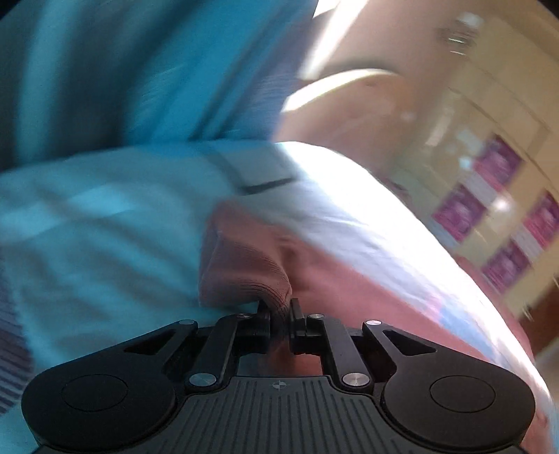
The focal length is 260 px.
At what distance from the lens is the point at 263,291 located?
12.6 cm

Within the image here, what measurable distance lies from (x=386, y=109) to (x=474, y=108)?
159.1 centimetres

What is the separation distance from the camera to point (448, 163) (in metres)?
1.93

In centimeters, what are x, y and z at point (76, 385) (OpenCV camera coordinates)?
(-5.4, 3.8, 4.7)

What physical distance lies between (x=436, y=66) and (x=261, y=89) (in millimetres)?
1558

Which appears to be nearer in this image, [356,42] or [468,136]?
[356,42]

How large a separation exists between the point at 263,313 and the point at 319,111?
25.11 inches

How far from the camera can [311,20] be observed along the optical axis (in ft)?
0.77

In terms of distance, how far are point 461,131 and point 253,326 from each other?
8.315 feet

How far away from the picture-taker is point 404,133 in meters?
1.44

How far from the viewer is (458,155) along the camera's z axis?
1.85 metres

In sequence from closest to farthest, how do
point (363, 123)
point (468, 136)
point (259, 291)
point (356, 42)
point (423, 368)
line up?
1. point (423, 368)
2. point (259, 291)
3. point (356, 42)
4. point (363, 123)
5. point (468, 136)

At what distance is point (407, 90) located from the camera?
0.91 meters

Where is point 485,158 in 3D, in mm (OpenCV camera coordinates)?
(1817, -759, 1703)

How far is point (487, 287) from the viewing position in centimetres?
197.6

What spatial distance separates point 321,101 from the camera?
0.59 metres

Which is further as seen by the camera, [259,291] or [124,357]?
[259,291]

